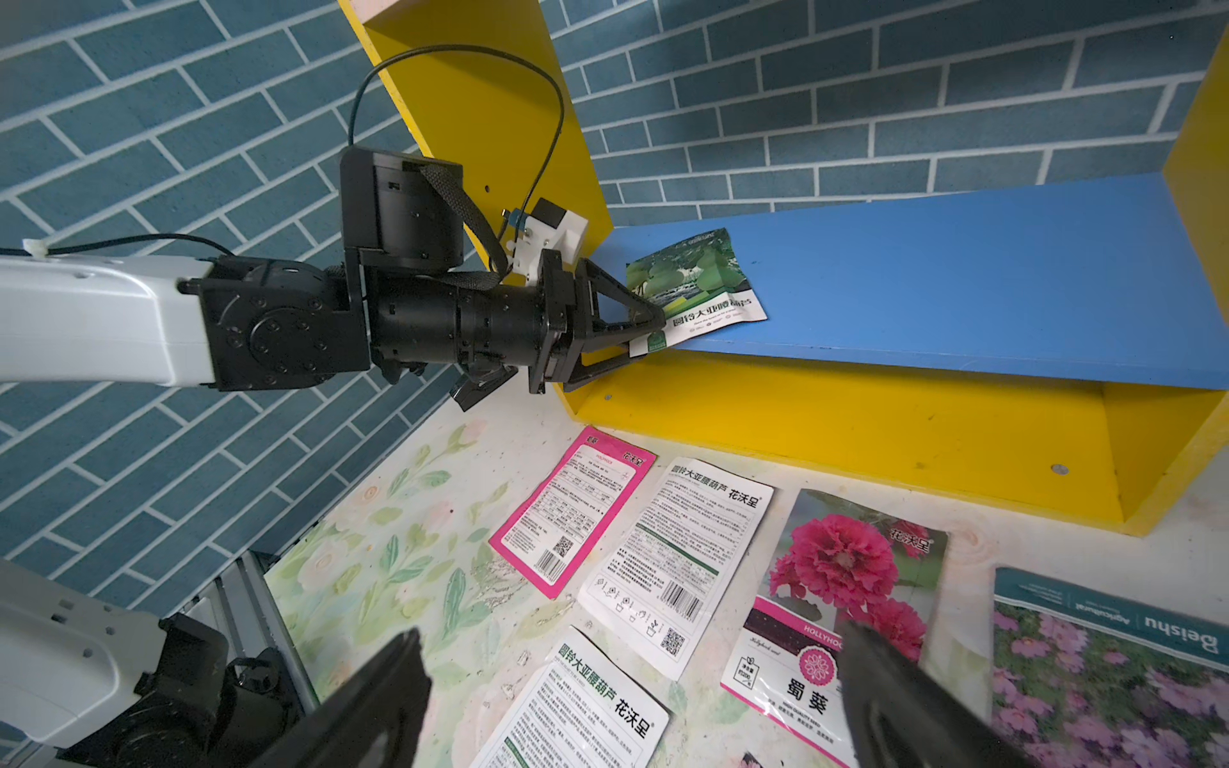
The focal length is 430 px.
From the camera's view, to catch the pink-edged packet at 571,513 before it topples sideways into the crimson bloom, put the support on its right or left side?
Right.
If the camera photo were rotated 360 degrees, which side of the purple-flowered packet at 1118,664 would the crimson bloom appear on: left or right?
Left.
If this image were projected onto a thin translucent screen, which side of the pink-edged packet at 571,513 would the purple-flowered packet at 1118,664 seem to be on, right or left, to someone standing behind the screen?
Left.
